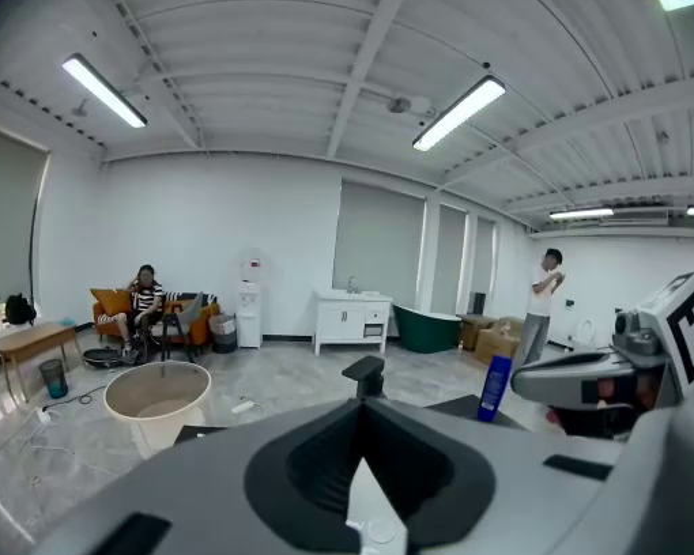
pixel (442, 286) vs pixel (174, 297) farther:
Pixel (442, 286).
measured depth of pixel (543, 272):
1.73m.
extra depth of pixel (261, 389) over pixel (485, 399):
1.16m.
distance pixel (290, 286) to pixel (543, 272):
3.12m.
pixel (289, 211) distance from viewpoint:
2.71m.
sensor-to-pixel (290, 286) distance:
2.76m.
